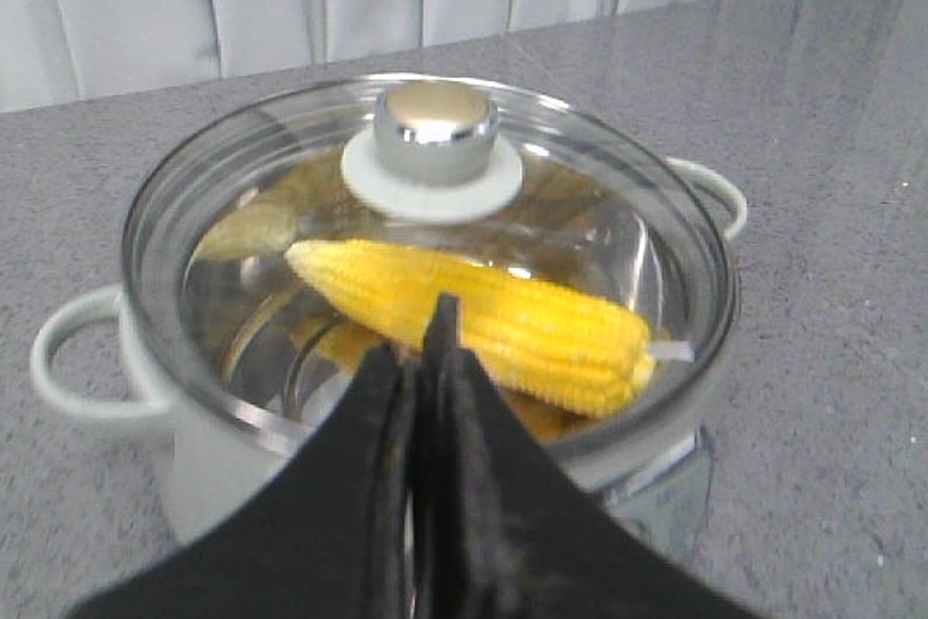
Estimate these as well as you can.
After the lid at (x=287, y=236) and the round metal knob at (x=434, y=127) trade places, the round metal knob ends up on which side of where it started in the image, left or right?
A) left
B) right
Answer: A
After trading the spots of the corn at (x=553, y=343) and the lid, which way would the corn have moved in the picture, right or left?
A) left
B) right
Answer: A
